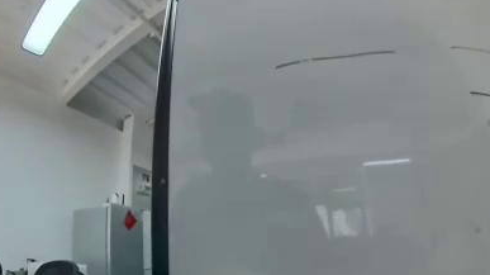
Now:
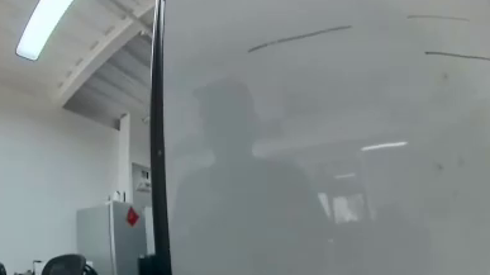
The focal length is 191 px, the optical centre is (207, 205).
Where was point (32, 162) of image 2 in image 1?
[32, 159]
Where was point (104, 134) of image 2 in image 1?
[107, 135]
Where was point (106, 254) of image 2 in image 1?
[102, 258]
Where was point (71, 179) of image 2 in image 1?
[70, 178]
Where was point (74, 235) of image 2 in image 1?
[69, 235]
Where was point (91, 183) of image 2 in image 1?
[91, 183]
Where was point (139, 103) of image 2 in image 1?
[144, 105]
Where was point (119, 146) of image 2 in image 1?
[121, 147]
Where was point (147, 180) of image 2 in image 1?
[147, 183]
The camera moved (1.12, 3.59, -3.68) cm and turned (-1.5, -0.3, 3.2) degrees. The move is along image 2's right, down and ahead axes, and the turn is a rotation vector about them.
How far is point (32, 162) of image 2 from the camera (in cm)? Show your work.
Match in image 1: (32, 159)
Lens distortion: too large to triangulate
Depth ≈ 177.1 cm
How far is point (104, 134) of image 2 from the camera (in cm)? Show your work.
Match in image 1: (107, 135)
Lens distortion: too large to triangulate
Depth ≈ 270.5 cm
